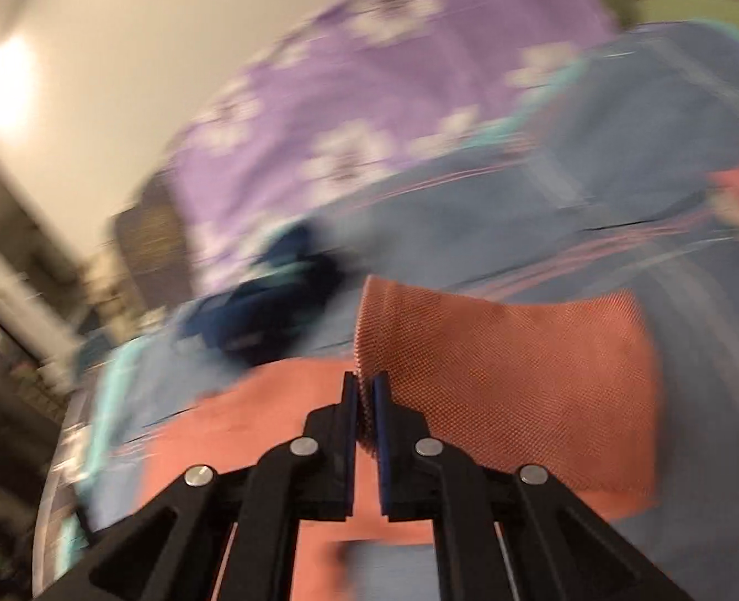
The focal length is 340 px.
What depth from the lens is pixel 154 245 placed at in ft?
3.63

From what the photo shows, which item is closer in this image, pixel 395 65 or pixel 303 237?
pixel 303 237

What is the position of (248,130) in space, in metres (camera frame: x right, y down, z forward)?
(-0.356, -0.503, 0.868)

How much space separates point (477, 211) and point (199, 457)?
1.592 ft

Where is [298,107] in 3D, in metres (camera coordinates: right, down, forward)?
(-0.191, -0.523, 0.804)

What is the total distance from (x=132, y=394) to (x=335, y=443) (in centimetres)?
84.1

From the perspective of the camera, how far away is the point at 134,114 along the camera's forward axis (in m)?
0.94

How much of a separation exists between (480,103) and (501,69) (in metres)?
0.11

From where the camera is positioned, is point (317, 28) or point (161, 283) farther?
point (161, 283)

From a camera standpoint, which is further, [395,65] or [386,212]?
[395,65]

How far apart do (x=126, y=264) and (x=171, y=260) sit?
29.8 centimetres

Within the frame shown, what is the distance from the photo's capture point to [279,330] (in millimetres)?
388

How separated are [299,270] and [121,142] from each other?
1.27 m

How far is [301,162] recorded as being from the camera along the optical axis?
85.7cm

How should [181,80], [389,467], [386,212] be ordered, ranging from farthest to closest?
[181,80], [386,212], [389,467]

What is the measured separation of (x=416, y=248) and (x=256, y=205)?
664 mm

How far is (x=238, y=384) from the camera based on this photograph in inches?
13.80

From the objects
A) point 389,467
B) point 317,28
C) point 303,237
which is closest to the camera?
point 389,467

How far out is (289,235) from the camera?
416 millimetres

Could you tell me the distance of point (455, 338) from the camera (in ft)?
0.46

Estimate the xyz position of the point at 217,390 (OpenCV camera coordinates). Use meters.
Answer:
(-0.212, 0.127, 0.429)

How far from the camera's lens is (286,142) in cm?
84.7

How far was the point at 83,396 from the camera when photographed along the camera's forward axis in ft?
2.63
